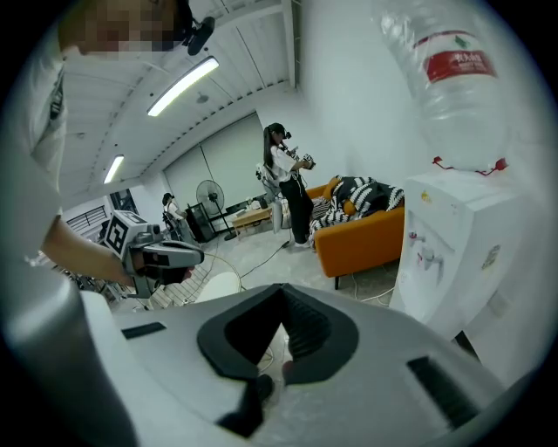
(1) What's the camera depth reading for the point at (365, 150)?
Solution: Approximately 1.01 metres.
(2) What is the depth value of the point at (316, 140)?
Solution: The camera is 2.55 metres from the point at (316, 140).
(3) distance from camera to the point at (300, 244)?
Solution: 1.75 metres from the camera.
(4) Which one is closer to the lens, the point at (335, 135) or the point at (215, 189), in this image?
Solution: The closer one is the point at (335, 135).
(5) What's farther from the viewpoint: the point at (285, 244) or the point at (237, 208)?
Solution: The point at (237, 208) is more distant.
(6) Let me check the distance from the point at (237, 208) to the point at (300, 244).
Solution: Best guess: 2.40 metres.
